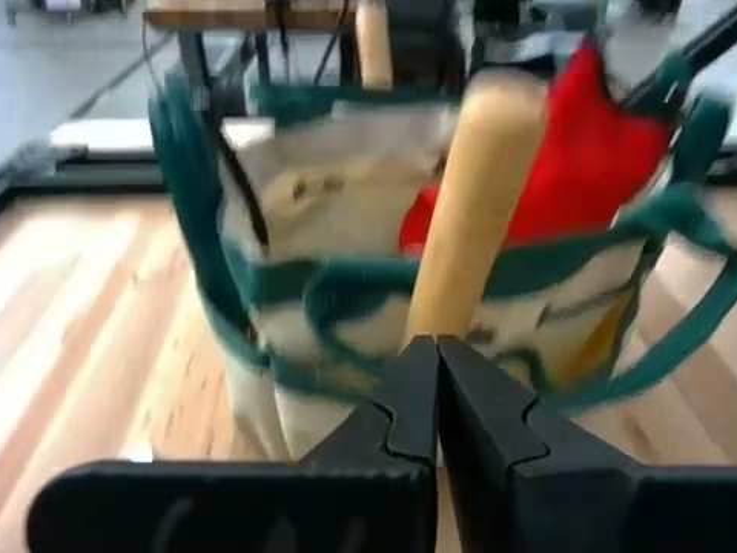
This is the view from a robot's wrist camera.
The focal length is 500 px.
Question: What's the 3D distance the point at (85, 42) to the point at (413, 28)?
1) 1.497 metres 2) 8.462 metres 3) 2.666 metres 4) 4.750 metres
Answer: 4

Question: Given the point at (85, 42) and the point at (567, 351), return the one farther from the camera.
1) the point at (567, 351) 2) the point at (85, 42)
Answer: 2

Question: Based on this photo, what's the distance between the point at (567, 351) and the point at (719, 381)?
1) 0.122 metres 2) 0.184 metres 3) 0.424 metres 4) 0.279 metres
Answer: 2

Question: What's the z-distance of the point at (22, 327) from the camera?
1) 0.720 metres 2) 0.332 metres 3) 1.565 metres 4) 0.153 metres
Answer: 2

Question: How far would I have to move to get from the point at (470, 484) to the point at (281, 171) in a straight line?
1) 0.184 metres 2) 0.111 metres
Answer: 1

